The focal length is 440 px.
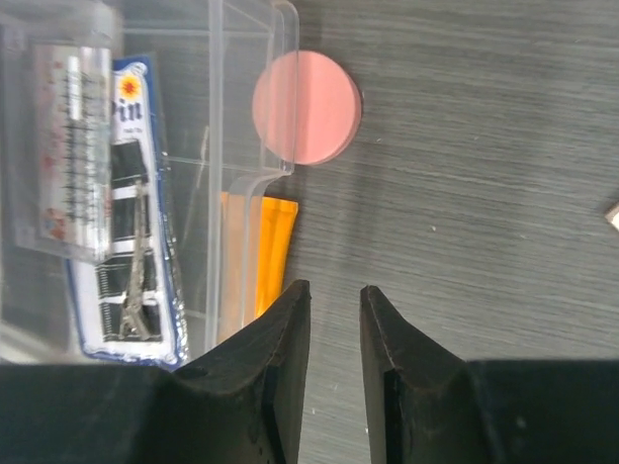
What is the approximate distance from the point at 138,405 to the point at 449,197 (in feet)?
0.69

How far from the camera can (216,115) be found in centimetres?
25.1

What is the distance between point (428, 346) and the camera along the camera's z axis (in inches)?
3.51

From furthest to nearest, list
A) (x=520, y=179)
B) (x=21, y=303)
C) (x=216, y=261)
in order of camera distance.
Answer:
1. (x=21, y=303)
2. (x=216, y=261)
3. (x=520, y=179)

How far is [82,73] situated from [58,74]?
0.60 inches

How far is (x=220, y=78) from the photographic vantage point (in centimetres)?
24.5

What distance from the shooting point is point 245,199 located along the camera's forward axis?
0.25 meters

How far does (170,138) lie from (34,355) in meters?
0.20

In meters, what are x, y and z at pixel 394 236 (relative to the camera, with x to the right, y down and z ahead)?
(0.047, 0.002, 0.234)

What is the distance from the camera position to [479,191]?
21.6 cm

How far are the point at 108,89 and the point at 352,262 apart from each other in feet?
0.50

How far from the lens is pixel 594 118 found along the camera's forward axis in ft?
0.64

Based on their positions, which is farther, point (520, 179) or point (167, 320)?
point (167, 320)

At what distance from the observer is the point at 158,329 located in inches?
9.65

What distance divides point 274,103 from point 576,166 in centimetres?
15.1

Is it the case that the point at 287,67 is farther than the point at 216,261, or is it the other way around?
the point at 216,261

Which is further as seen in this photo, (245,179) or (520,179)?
(245,179)

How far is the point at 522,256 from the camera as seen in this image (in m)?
0.21

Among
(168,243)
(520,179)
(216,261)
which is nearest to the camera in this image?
(520,179)

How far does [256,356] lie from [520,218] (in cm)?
17.5

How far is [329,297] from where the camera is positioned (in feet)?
0.83

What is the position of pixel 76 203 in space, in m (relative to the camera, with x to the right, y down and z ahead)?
(-0.122, -0.015, 0.240)

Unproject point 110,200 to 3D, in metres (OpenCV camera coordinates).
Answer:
(-0.103, -0.016, 0.237)
